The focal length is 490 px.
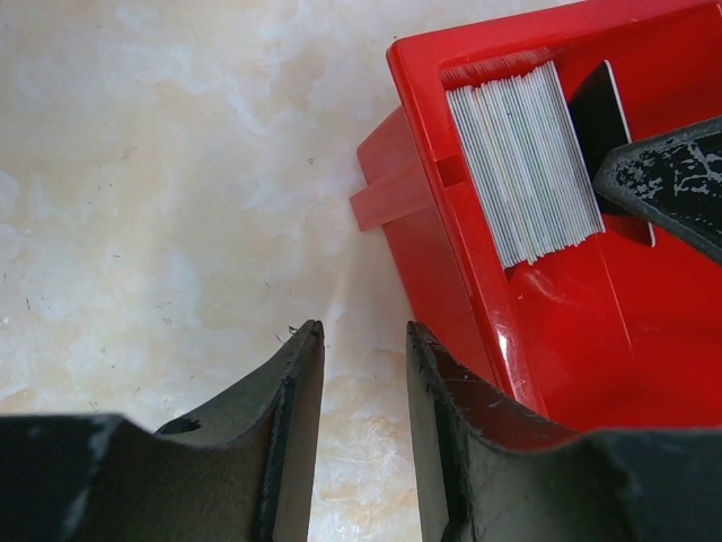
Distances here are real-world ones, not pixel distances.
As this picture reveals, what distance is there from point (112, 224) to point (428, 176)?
115mm

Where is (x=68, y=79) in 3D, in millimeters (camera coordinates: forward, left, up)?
(169, 102, 67)

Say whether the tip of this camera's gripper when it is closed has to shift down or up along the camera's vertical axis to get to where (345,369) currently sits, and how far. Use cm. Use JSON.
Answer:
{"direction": "down", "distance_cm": 2.0}

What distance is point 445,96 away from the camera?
12.4 cm

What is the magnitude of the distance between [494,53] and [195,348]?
5.42 inches

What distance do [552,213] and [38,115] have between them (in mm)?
173

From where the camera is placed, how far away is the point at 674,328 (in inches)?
8.07

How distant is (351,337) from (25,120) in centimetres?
13.8

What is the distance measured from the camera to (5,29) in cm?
16.4

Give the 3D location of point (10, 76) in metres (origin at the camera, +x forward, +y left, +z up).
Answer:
(0.164, 0.119, 0.066)

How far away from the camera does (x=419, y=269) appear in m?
0.18

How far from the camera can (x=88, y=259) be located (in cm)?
16.9

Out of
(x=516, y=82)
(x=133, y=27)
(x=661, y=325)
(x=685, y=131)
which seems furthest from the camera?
(x=661, y=325)

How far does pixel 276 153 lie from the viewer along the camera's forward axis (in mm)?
188

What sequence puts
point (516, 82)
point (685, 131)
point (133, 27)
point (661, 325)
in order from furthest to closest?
point (661, 325), point (133, 27), point (516, 82), point (685, 131)

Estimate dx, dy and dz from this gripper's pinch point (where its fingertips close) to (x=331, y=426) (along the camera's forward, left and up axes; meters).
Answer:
(0.042, 0.012, -0.041)

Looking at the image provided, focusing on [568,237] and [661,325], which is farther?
[661,325]

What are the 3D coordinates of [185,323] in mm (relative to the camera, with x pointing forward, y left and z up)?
(177, 64, -19)

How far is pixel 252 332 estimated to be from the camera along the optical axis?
184 millimetres

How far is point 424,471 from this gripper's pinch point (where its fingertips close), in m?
0.05

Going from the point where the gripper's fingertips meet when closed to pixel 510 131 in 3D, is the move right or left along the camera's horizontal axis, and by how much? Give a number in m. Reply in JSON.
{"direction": "right", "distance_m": 0.043}

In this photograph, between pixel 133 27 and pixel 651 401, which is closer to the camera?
pixel 133 27

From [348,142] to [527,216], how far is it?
84mm

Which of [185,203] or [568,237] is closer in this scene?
[568,237]

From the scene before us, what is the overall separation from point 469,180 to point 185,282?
109 mm

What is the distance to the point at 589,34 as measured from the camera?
0.456ft

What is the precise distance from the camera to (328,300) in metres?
0.19
